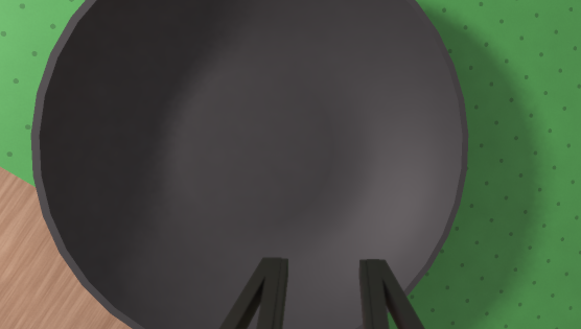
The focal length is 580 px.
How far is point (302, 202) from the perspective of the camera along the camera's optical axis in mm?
283

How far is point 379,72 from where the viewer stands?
0.274 metres

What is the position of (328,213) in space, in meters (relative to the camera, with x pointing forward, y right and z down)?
(0.286, 0.019, 0.024)

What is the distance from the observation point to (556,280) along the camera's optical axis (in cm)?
31.8

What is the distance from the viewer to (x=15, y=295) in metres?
0.269

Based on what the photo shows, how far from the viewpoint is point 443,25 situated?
0.961 feet

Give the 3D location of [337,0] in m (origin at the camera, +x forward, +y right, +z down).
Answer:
(0.261, 0.021, -0.073)

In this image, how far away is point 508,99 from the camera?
0.303m

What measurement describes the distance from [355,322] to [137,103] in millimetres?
139

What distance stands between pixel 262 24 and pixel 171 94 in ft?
0.173

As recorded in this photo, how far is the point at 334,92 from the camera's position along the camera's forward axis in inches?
11.08

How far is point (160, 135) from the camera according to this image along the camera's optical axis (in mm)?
268

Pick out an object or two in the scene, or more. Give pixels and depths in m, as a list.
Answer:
- bowl [247,136]: 0.276 m
